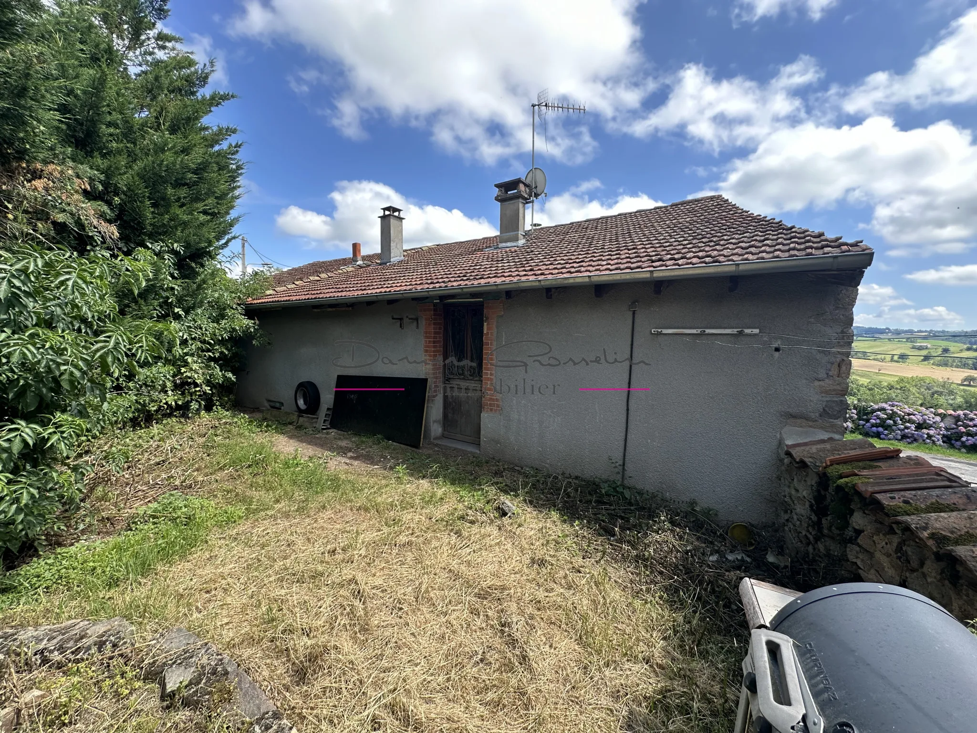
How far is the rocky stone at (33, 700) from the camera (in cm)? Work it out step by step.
Opposite edges: (20, 709), (50, 693)
Actual span: about 16.8 cm
Apparent span = sqrt((50 - 20)^2 + (709 - 693)^2) = 34 px
Focal length: about 400 px
Distance from the camera = focal length * actual span / apparent span = 400 * 16.8 / 34 = 197.6 cm
